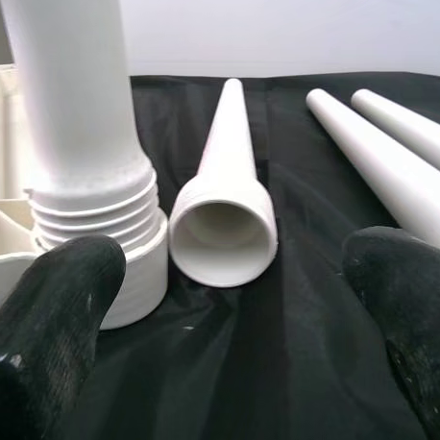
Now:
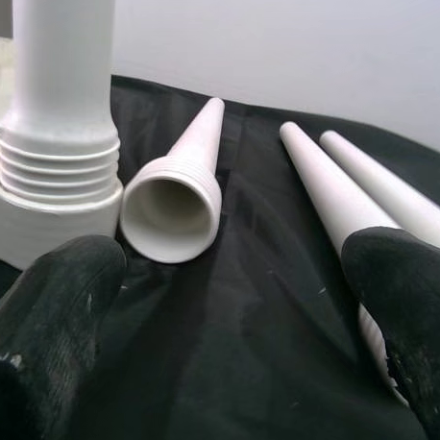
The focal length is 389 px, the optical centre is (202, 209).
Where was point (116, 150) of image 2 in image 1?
[154, 184]
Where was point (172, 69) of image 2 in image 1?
[180, 58]
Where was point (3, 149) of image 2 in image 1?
[37, 212]
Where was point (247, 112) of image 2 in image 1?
[267, 86]
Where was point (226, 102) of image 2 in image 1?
[243, 81]
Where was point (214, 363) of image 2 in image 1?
[307, 401]
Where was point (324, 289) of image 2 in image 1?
hidden
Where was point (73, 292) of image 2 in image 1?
on the gripper
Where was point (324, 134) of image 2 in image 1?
[355, 95]
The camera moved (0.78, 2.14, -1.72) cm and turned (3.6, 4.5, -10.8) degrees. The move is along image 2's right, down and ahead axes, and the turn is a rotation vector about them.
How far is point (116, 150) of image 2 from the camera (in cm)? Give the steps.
Same point in image 1: (154, 184)
Lens distortion: small
Corrected for the turn = (154, 184) rotated by (-3.6, -4.5, 10.8) degrees = (126, 197)
Parallax in y = 197 - 150 = 47 px
Pixels from centre = 197 - 209 = -12 px
Depth = (focal length * move down - pixels from centre * move ahead) / parallax = (389 * 2.14 - (-12) * (-1.72)) / 47 = (832.46 - 20.64) / 47 = 811.82 / 47 = 17.3 cm
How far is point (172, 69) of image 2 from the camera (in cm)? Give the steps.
Same point in image 1: (180, 58)
Lens distortion: small
Corrected for the turn = (180, 58) rotated by (-3.6, -4.5, 10.8) degrees = (176, 80)
Parallax in y = 80 - 69 = 11 px
Pixels from centre = 80 - 209 = -129 px
Depth = (focal length * move down - pixels from centre * move ahead) / parallax = (389 * 2.14 - (-129) * (-1.72)) / 11 = (832.46 - 221.88) / 11 = 610.58 / 11 = 55.5 cm
